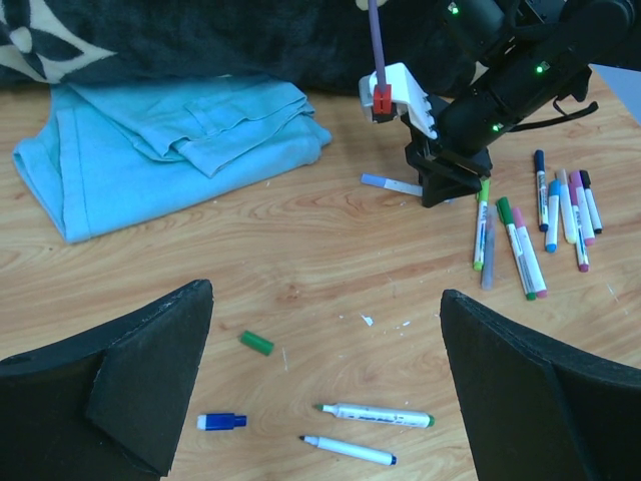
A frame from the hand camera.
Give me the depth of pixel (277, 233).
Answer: Approximately 42.7cm
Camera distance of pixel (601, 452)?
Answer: Approximately 6.2cm
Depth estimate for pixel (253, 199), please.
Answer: Approximately 44.1cm
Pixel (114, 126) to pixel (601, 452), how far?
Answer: Approximately 46.9cm
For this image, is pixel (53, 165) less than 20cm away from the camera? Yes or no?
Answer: No
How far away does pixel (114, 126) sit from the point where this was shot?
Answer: Approximately 41.2cm
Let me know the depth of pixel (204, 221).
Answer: Approximately 41.5cm
